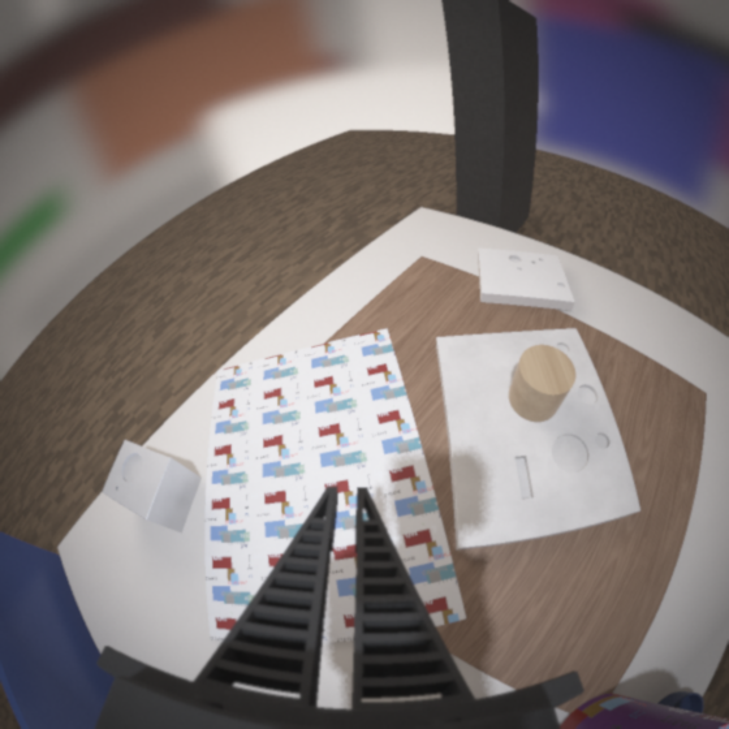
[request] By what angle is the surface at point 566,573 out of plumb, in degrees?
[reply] 90 deg.
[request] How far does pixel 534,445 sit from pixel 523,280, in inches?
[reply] 8.7 inches.
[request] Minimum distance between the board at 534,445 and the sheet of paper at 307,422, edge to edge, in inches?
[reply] 0.2 inches.
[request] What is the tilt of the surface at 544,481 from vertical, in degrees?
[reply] 90 deg.
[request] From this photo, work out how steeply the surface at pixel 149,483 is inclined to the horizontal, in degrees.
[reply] 0 deg.
